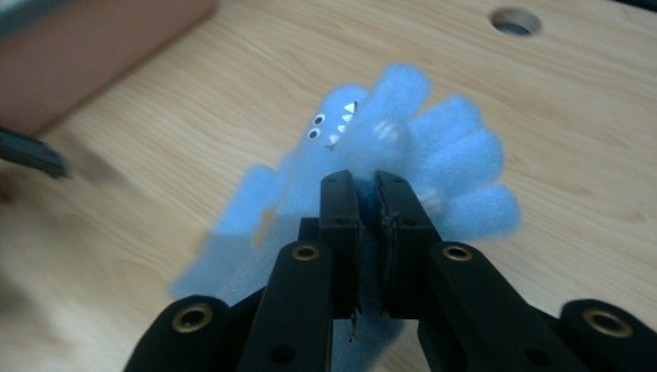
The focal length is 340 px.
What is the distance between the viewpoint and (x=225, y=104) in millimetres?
288

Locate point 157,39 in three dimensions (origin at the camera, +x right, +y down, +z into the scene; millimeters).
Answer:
(-161, -138, 317)

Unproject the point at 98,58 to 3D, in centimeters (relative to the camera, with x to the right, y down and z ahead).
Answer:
(-19.2, -10.7, 28.0)

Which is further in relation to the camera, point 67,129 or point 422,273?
point 67,129

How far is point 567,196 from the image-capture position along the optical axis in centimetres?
23.3

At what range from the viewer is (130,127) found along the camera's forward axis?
0.278 metres

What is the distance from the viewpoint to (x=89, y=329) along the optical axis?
198mm

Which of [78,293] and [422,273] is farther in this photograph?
[78,293]

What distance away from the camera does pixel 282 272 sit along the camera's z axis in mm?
66

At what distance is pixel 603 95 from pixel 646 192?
0.095m

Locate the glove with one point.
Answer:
[450, 155]

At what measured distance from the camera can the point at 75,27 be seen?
0.253 meters

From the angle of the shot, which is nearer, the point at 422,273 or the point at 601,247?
the point at 422,273

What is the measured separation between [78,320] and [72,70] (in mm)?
194

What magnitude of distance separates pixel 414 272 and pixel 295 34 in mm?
312

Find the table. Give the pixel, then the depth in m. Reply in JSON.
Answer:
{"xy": [515, 19], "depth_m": 0.339}

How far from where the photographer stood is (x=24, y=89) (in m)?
0.248

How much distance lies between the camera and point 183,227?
0.755ft

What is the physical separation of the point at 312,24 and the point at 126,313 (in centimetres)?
30.0
